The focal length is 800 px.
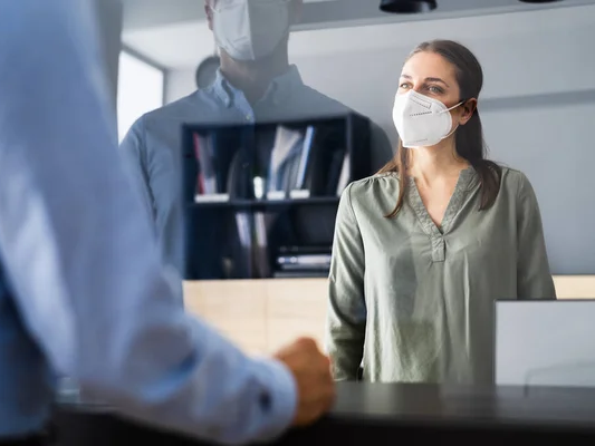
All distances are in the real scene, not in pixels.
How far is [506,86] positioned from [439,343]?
0.54m

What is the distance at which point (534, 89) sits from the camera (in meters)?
1.62

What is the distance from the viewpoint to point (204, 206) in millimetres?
1904

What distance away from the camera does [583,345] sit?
129 centimetres

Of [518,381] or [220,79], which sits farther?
[220,79]

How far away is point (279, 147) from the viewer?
1829 mm

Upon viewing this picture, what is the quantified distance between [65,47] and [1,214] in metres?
0.13

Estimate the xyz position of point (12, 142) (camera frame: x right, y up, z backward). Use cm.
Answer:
(-20, 6, -56)

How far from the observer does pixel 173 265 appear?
1878mm

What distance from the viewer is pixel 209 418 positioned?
645 millimetres

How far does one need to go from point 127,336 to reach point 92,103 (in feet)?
0.57

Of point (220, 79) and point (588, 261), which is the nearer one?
point (588, 261)

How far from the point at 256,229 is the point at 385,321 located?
0.40 metres

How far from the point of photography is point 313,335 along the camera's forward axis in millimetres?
1694

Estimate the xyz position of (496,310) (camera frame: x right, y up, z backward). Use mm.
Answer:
(364, -161, -1475)

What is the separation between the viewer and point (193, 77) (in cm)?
192

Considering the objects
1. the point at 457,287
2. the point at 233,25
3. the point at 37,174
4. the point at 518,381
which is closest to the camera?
the point at 37,174

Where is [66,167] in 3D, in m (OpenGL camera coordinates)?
(-0.16, 0.04, -0.57)

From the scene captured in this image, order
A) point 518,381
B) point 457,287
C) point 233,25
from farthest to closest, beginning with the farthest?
1. point 233,25
2. point 457,287
3. point 518,381

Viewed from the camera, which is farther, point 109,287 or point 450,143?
point 450,143

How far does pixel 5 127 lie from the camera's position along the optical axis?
1.85ft

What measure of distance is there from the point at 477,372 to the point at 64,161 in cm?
105

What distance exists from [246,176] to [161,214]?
0.23 meters
